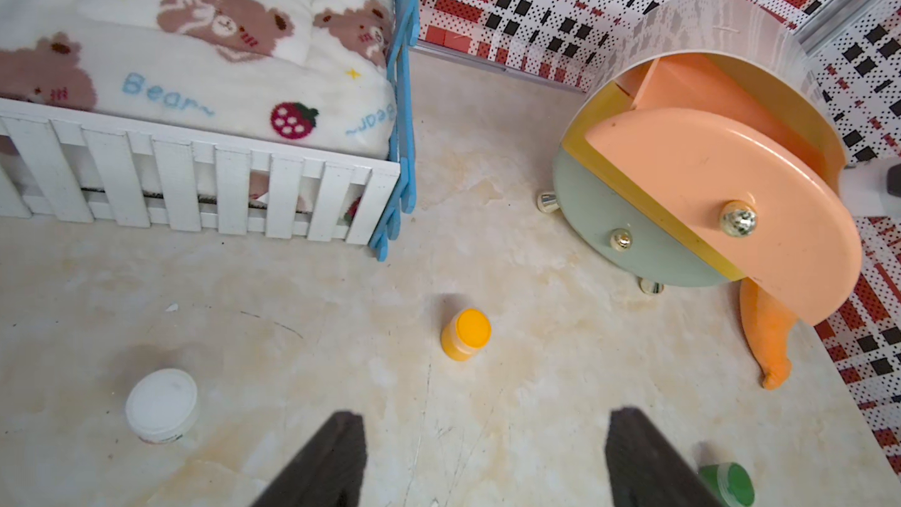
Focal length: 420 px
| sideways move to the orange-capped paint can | Left 1.0 centimeters. |
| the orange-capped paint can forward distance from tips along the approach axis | 19.8 centimeters. |
